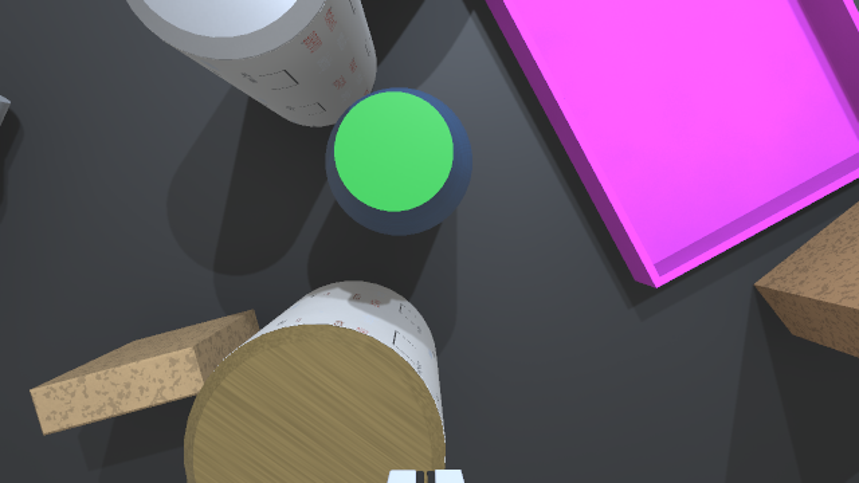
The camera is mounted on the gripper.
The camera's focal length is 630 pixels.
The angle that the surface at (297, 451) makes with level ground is 0 deg.
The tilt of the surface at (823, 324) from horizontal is 90 deg.
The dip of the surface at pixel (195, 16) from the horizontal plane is 0 deg.
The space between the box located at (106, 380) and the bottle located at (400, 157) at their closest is 6.8 centimetres.
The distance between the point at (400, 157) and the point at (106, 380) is 12.8 centimetres.
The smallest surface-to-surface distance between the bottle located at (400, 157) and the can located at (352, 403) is 2.7 centimetres.
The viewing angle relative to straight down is 3 deg.
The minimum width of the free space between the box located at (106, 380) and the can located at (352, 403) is 0.5 centimetres.
